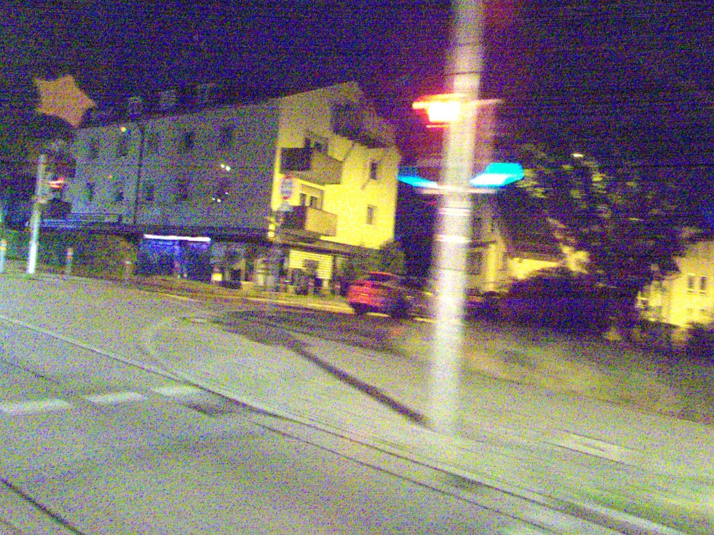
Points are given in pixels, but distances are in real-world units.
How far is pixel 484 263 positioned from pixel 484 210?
4262mm

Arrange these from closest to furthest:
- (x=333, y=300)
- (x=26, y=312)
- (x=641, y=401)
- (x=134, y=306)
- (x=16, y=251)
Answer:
1. (x=641, y=401)
2. (x=26, y=312)
3. (x=134, y=306)
4. (x=16, y=251)
5. (x=333, y=300)

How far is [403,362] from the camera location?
27.4ft

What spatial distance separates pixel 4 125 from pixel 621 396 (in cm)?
1831

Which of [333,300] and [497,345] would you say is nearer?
[497,345]

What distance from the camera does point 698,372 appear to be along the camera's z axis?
8.39 meters

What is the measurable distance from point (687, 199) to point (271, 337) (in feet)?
47.5

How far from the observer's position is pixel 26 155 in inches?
706

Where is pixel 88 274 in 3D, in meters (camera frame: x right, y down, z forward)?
(-9.35, 0.23, 19.39)

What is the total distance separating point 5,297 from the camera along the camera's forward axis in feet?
36.7

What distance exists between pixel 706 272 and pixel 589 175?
100 ft

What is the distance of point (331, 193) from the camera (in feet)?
95.2

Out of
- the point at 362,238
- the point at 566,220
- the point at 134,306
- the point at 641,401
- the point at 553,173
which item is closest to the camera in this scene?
the point at 641,401

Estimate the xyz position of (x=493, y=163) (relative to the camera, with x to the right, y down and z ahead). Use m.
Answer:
(1.30, -0.95, 4.93)

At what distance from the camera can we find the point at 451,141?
500 cm

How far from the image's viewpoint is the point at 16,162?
1874cm

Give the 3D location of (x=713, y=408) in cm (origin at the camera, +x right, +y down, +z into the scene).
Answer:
(493, 188, 688)

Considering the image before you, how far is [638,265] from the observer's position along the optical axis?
674 inches

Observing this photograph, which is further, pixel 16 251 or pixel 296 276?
pixel 296 276

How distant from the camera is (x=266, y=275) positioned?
2668 centimetres

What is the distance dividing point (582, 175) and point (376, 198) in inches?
661

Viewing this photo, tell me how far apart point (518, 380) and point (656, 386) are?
1993 millimetres

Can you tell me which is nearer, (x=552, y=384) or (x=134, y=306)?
(x=552, y=384)
